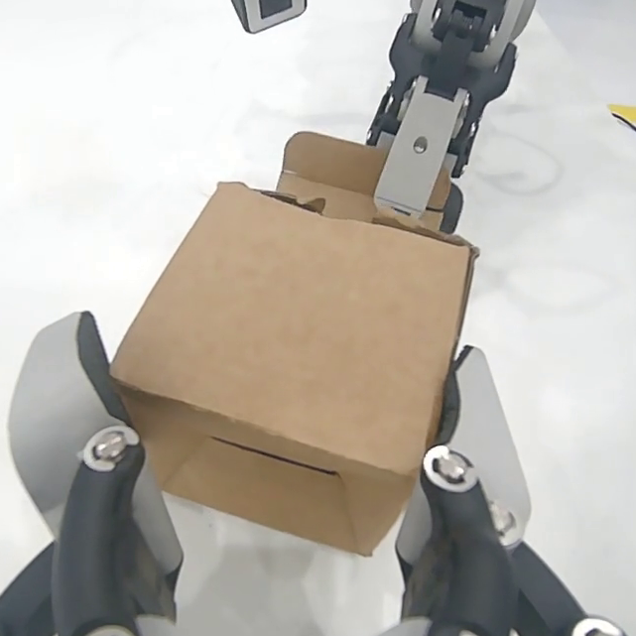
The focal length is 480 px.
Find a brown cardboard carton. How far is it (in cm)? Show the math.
Pixel: (282, 364)
Endpoints: (147, 298), (438, 408)
Size in the image = sqrt((438 - 147)^2 + (408 - 298)^2) = 311 px
True size: about 7.9 cm
Depth = focal length * true size / size in the image = 480 * 7.9 / 311 = 12.2 cm
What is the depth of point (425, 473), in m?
0.087
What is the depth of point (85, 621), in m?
0.063
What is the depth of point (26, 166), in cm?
26.8
